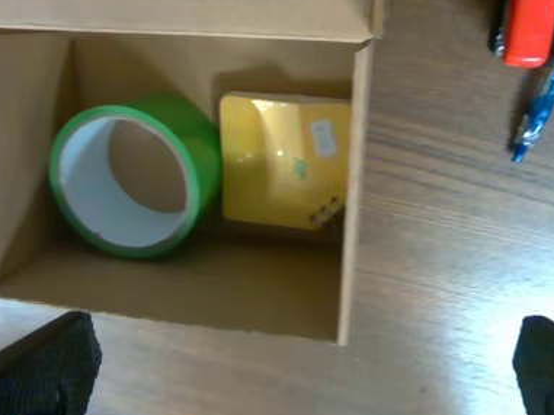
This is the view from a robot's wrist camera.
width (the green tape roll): 3.8 in
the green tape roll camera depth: 11.5 in
